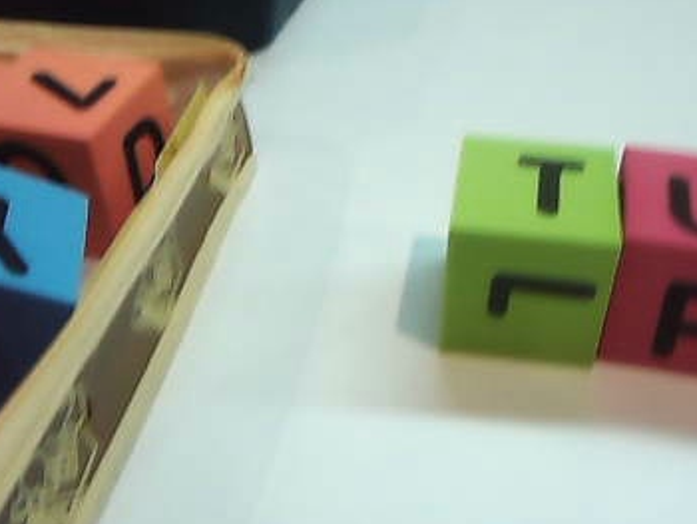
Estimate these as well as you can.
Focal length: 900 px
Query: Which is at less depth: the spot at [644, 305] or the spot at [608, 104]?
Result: the spot at [644, 305]
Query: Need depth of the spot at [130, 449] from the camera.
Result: 26.0 cm
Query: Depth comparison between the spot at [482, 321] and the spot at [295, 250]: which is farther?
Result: the spot at [295, 250]
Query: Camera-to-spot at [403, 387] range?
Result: 27.7 cm
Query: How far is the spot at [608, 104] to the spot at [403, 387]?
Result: 19.9 cm
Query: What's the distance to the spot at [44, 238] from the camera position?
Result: 25.4 cm
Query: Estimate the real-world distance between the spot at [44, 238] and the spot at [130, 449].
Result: 6.3 cm
